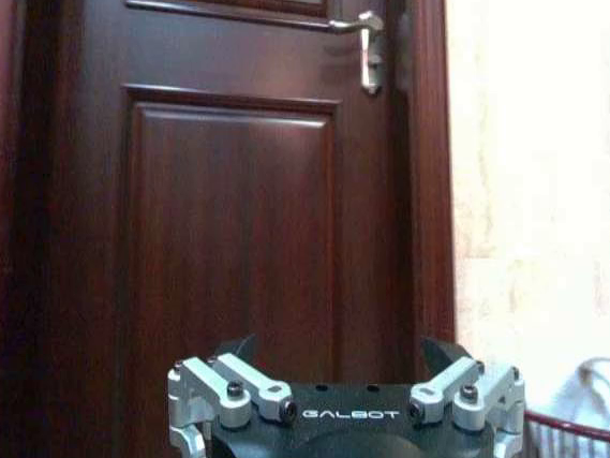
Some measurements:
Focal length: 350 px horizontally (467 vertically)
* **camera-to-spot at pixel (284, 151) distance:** 76cm
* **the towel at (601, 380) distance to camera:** 52cm
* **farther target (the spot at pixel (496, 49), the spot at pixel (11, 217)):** the spot at pixel (496, 49)
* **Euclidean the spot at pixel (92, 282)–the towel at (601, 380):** 90cm
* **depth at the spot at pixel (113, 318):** 69cm
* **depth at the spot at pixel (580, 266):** 72cm
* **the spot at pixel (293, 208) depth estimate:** 76cm
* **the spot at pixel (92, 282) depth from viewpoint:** 69cm
